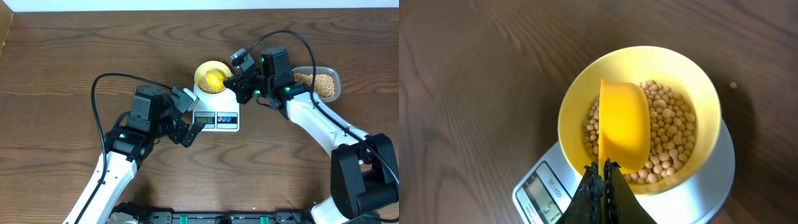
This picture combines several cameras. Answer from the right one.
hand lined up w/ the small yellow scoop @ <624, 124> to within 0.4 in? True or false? false
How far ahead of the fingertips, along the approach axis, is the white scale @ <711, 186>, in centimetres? 4.5 cm along the approach axis.
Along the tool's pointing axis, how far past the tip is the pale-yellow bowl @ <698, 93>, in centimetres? Around 7.0 cm to go.
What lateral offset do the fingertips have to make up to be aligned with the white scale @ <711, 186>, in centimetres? 8.8 cm to the right, roughly.
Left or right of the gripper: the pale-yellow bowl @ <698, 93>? Hmm, right.
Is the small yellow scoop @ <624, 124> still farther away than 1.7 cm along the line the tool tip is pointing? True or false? true
